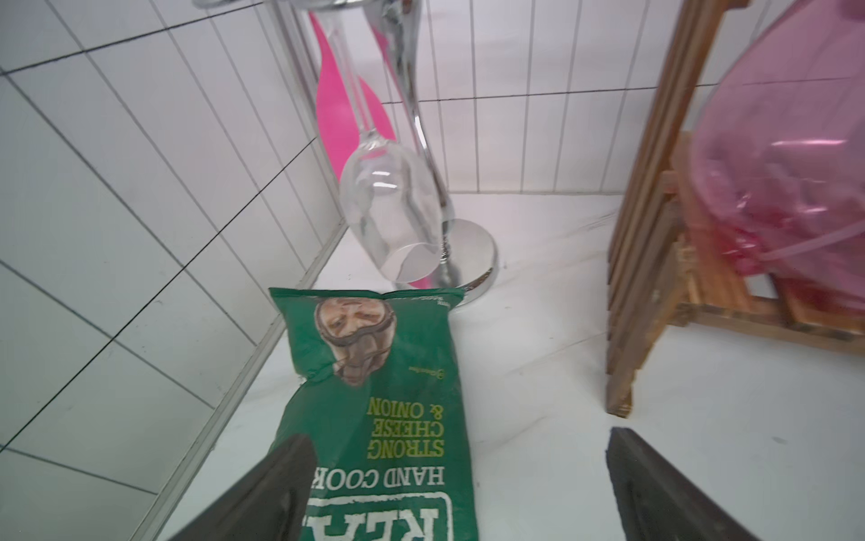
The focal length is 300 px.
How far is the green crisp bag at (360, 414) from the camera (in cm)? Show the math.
True size: about 13.9 cm
Edges: (282, 416), (463, 412)
Size in pixels = sqrt((463 - 282)^2 + (416 - 412)^2) = 181 px
Distance from the camera = focal length * true size / size in pixels = 300 * 13.9 / 181 = 23.0 cm
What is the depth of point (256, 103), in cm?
41.2
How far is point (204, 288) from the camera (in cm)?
35.8
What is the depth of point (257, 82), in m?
0.411
